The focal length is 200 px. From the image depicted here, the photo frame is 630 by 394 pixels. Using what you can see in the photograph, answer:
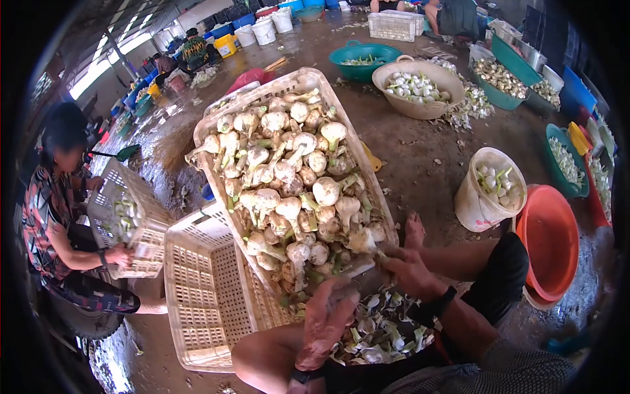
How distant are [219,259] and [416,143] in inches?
44.02

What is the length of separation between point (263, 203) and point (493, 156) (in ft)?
2.722

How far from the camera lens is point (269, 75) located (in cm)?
133.3

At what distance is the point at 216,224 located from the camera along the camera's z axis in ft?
2.273

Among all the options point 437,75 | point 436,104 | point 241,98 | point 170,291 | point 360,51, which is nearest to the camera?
point 241,98

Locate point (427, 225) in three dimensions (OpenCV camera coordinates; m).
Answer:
(0.436, 0.087, 0.737)

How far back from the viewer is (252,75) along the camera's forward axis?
1049mm

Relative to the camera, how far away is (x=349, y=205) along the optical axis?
0.418 meters

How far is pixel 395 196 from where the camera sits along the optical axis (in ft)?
2.665

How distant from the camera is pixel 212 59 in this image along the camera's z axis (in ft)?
8.628

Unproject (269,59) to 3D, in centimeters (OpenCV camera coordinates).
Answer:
(-65.9, -185.1, 204.4)

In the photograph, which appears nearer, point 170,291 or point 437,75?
point 170,291

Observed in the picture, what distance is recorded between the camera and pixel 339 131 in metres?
0.421

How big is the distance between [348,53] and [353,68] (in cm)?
30.8

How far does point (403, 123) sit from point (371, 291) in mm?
859

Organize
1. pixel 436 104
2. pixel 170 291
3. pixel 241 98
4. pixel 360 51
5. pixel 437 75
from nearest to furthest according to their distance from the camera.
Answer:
pixel 241 98
pixel 170 291
pixel 436 104
pixel 437 75
pixel 360 51

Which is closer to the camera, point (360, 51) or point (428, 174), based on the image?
point (428, 174)

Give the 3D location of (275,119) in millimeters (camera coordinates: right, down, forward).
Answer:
(-98, -182, 404)

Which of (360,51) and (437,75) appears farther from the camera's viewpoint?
(360,51)

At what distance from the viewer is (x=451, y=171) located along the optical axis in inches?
32.19

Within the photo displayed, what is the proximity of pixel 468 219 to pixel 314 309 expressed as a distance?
2.345 feet

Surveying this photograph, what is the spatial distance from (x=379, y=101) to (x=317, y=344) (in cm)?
126.8

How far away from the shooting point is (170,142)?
4.321 ft
